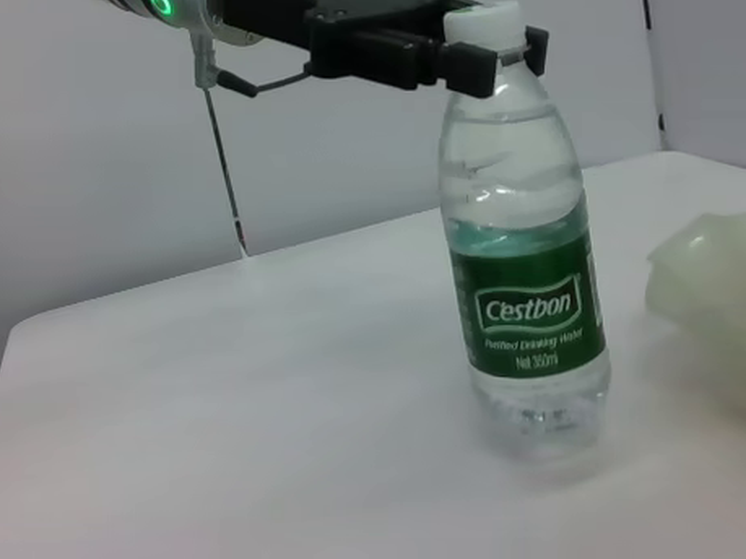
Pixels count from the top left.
In the picture, would the bottle at [509, 169] be moved right or left to get to the fruit plate at [730, 281]?
right

Is the bottle at [509, 169] narrow enough for the robot's fingers, which open to 10 centimeters? Reply YES or NO.
YES

If the robot picked up the bottle at [509, 169], which way would it have to carry it in the image to reach the fruit plate at [730, 281], down or up?
down

